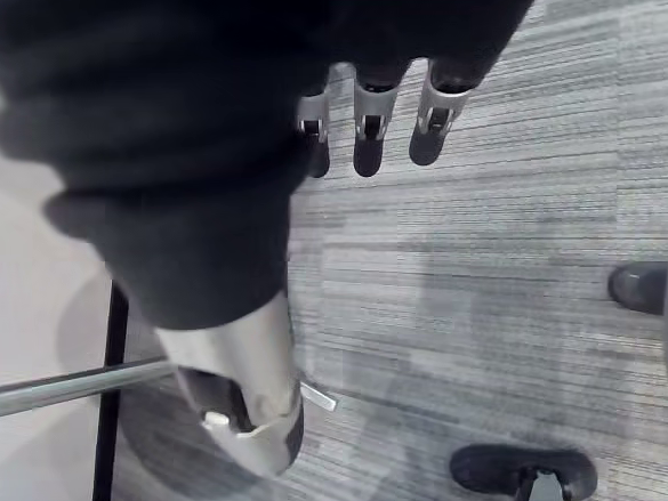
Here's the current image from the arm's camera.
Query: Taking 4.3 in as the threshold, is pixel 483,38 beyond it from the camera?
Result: no
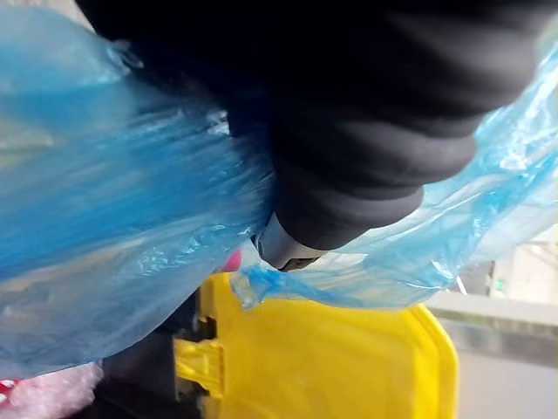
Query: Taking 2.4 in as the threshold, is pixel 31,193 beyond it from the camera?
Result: yes
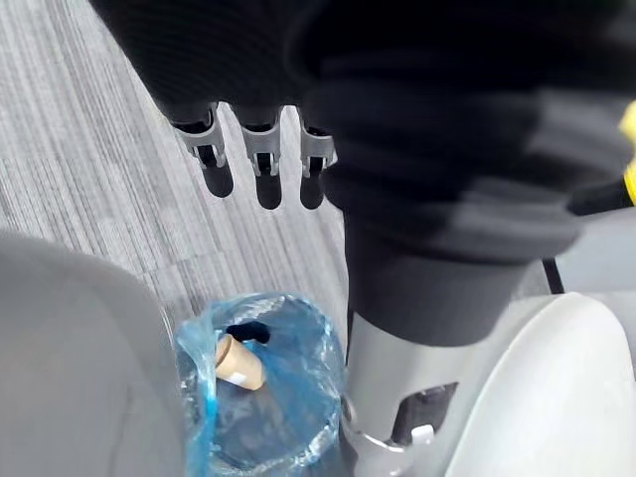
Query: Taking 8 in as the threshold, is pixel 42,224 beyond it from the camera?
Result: yes
